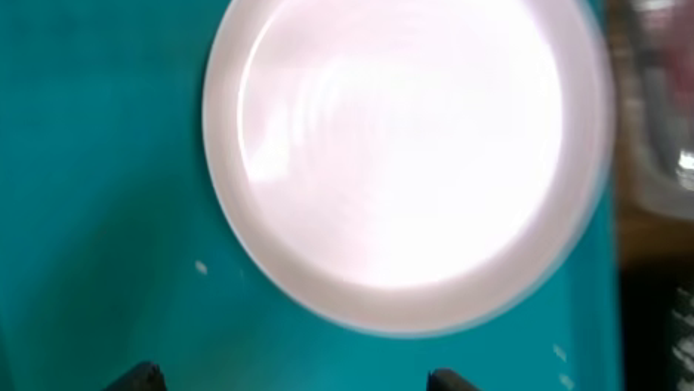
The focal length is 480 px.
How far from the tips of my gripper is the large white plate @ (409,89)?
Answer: It's 178 mm.
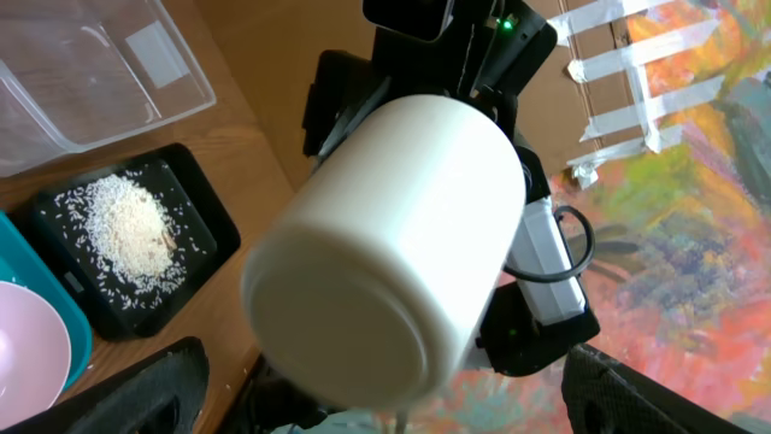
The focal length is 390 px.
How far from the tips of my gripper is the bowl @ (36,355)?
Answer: It's 388 mm.
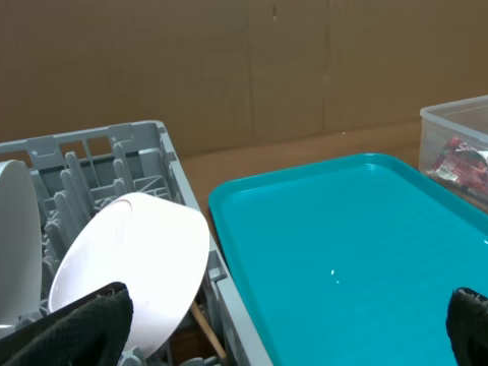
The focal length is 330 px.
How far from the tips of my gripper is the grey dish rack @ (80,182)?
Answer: It's 416 mm.
